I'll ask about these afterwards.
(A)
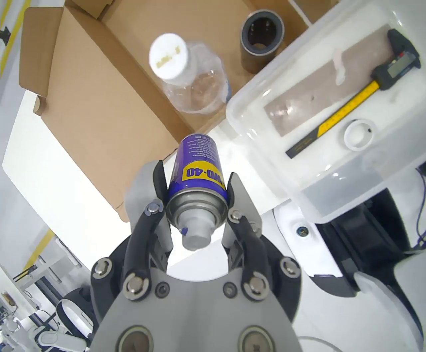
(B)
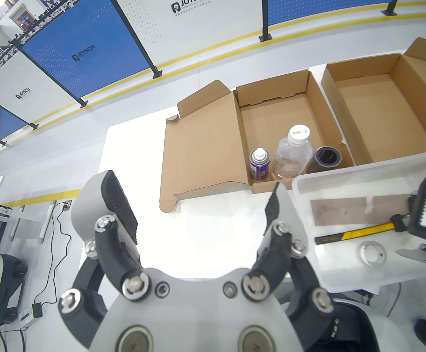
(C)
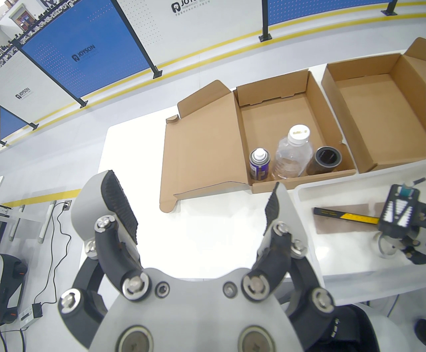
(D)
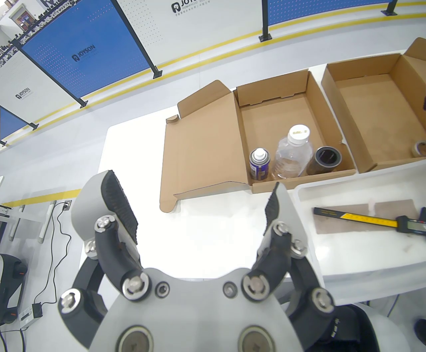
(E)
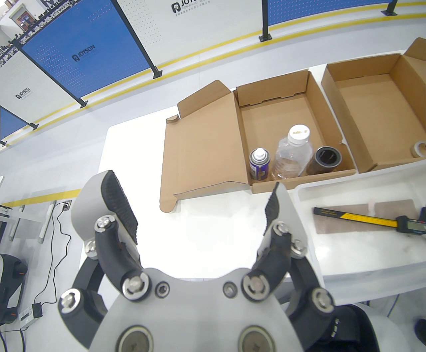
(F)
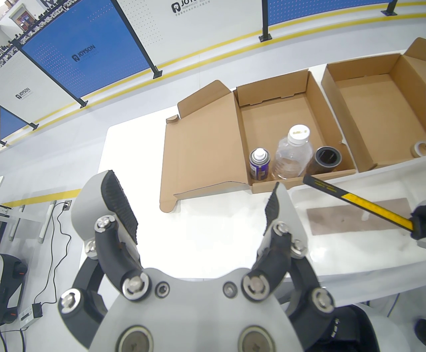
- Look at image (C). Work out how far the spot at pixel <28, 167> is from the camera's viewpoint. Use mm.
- About 2372 millimetres.
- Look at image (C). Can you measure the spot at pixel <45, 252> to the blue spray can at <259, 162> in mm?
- Best guess: 2286 millimetres.
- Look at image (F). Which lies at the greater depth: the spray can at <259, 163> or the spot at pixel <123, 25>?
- The spot at pixel <123, 25>.
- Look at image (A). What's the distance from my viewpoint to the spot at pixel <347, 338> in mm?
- Roughly 1172 millimetres from the viewpoint.
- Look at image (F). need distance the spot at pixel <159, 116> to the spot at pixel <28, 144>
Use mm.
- Close to 3712 millimetres.
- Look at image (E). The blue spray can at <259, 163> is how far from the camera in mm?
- The blue spray can at <259, 163> sits about 346 millimetres away.
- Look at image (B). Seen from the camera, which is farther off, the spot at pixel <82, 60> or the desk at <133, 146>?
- The spot at pixel <82, 60> is further.
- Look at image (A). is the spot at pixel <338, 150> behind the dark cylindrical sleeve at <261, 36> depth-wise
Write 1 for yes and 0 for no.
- 1
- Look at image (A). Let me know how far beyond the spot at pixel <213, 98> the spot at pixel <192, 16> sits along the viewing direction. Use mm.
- The spot at pixel <192, 16> is 80 millimetres farther back.
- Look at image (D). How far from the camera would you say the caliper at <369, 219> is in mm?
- Roughly 311 millimetres from the viewpoint.
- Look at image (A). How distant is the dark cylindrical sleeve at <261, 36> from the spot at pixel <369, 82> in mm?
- Straight line: 178 millimetres.
